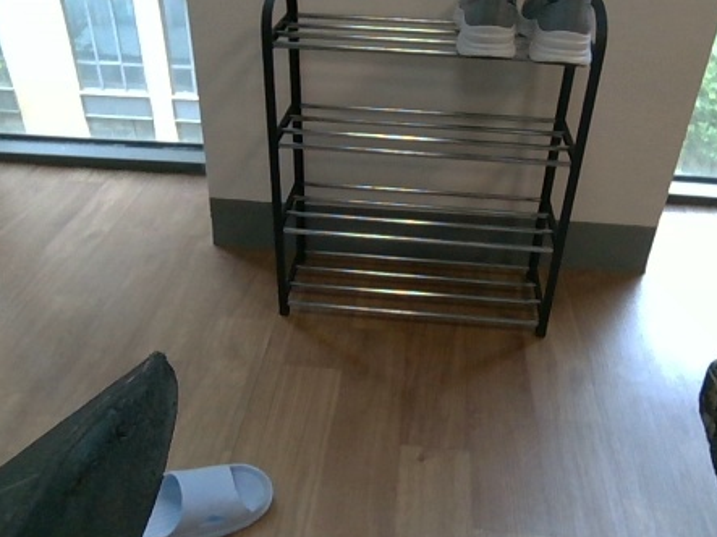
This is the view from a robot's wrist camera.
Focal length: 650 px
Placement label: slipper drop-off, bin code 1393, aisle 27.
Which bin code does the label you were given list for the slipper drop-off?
The label lists bin code 1393.
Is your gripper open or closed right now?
Your gripper is open, with its fingers far apart at the left and right edges of the view.
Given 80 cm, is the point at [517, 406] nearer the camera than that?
nope
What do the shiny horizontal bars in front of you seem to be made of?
They seem to be made of metal.
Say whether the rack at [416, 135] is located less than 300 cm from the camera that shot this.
yep
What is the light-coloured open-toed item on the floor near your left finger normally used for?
It is a slipper, normally worn on the foot for walking around indoors.
